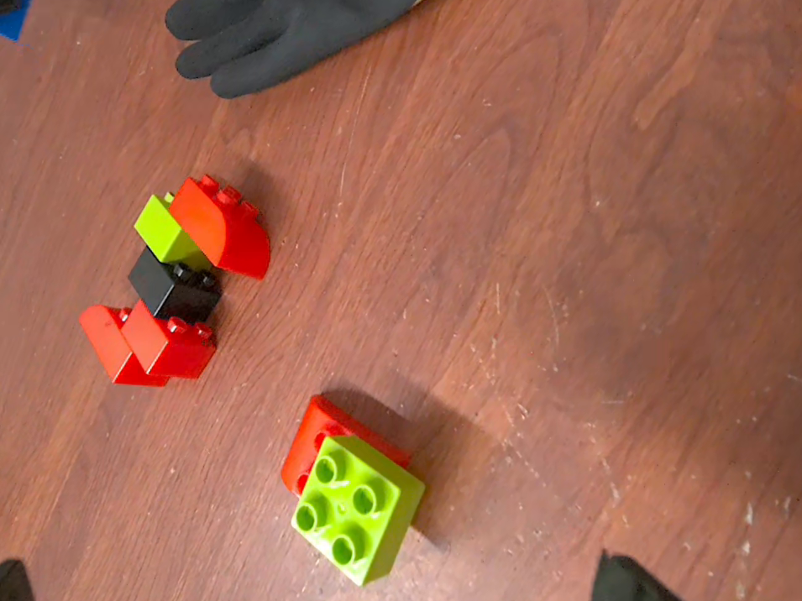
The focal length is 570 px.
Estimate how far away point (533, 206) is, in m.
0.203
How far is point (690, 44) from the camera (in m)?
0.183
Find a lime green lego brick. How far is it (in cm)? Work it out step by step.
Pixel: (359, 501)
Edges: (305, 488), (406, 531)
Span in the image = sqrt((406 - 305)^2 + (531 - 488)^2) = 110 px
Physical span: about 3.5 cm
Distance = focal length * physical span / span in the image = 570 * 3.5 / 110 = 18.1 cm
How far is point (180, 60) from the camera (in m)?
0.303
